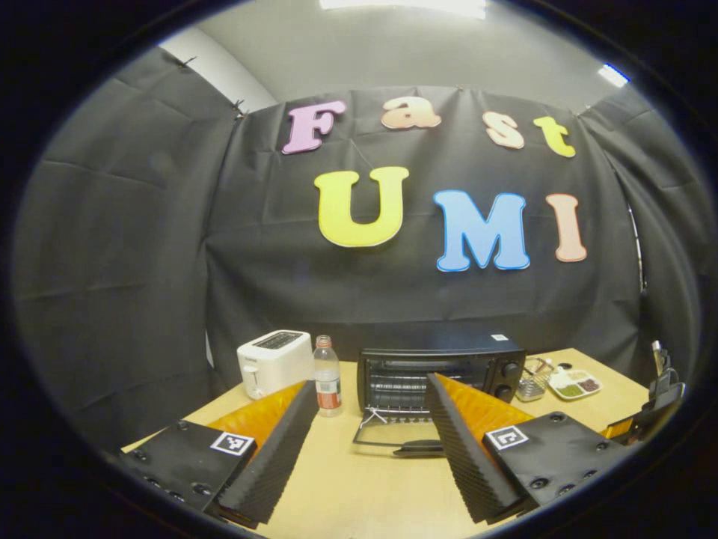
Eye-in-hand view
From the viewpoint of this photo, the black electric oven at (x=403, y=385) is 54.8 cm away.
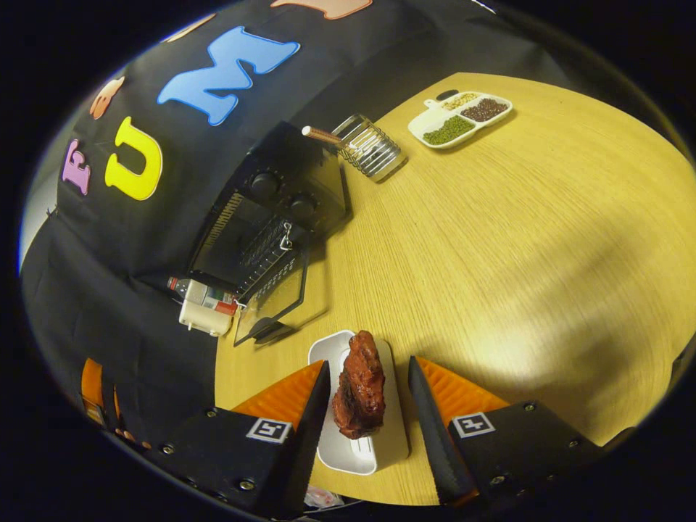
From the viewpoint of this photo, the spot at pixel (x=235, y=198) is 28.9 cm away.
